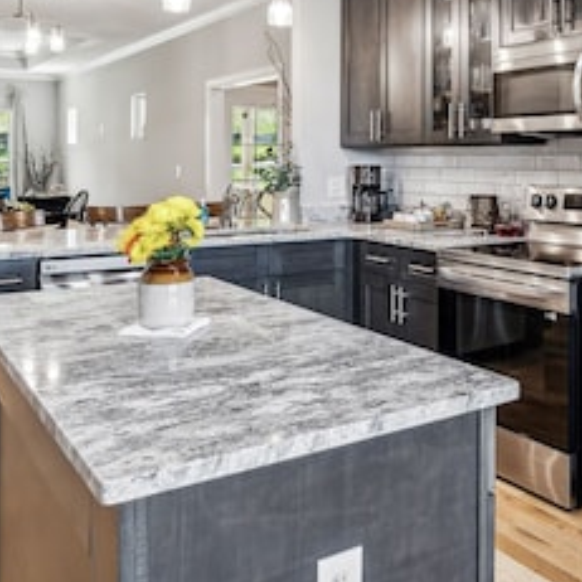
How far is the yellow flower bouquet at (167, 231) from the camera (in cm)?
171.8
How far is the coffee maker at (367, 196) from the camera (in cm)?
484.8
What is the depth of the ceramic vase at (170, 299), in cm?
177.3
